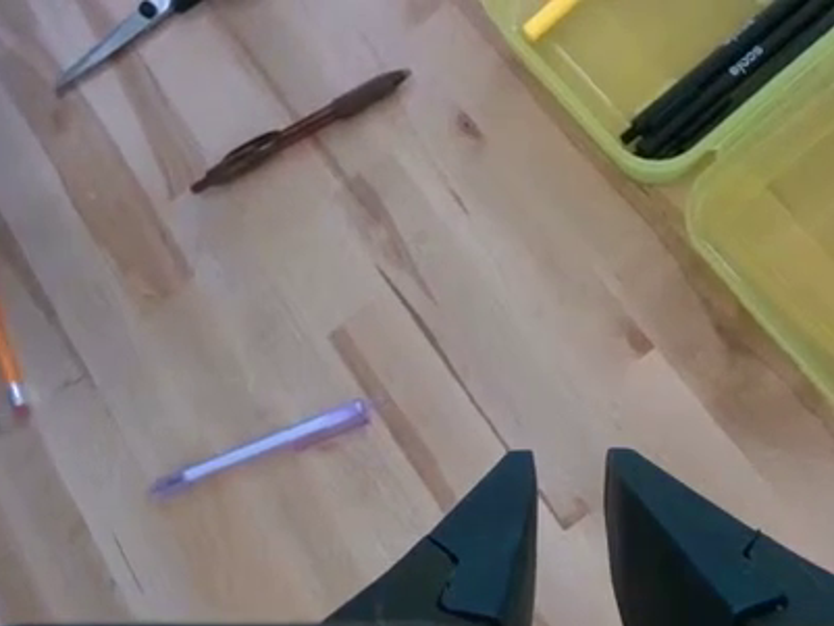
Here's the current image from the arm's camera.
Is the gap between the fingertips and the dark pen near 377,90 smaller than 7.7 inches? no
